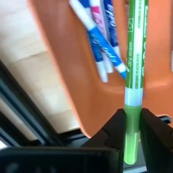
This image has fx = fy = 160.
Can you tell me whether the spot at pixel (x=157, y=58) or the green marker near (x=135, y=72) is closer to the camera?
A: the spot at pixel (x=157, y=58)
B: the green marker near (x=135, y=72)
=> B
Estimate the distance that separates the green marker near (x=135, y=72) and the spot at pixel (x=172, y=15).
A: 0.127 meters
B: 0.045 meters
C: 0.027 meters
D: 0.076 meters
=> A
Find out if the spot at pixel (x=83, y=48) is farther than 0.4 meters from the camera
A: Yes
B: No
=> B
